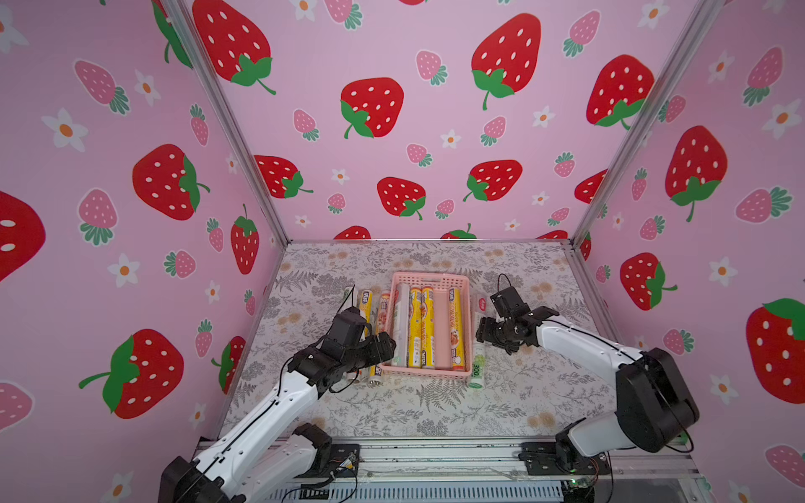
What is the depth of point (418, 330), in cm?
95.6
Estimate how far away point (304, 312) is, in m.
1.034
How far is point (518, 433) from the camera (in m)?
0.796
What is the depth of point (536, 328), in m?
0.623
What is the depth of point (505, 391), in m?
0.865
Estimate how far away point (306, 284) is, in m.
1.106
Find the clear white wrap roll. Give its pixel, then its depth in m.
(402, 293), 1.035 m
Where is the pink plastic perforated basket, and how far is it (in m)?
(389, 372), 0.868 m
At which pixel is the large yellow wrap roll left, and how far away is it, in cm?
(376, 373), 86.2 cm
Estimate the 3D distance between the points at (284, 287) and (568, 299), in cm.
100.0
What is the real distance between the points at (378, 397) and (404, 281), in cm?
37.9
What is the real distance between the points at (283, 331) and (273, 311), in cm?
9.4
